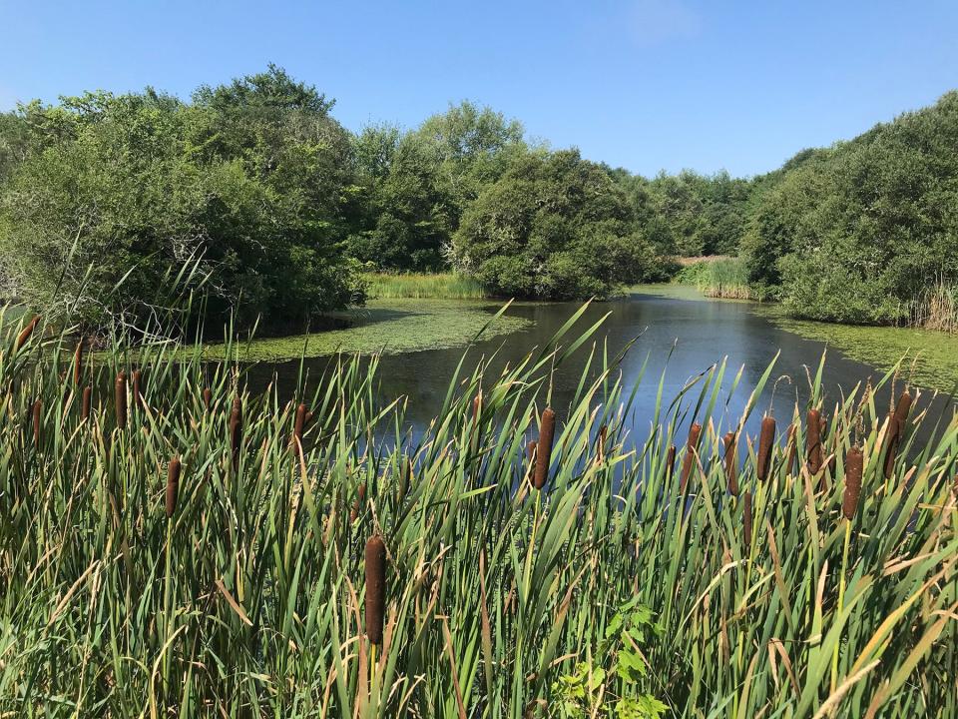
The cattail at (375, 587) measures three centimetres across.
The physical length of the cattail at (375, 587) comes to roughly seventeen centimetres.
The camera sees the cattail at (375, 587) at a depth of one hundred forty-five centimetres.
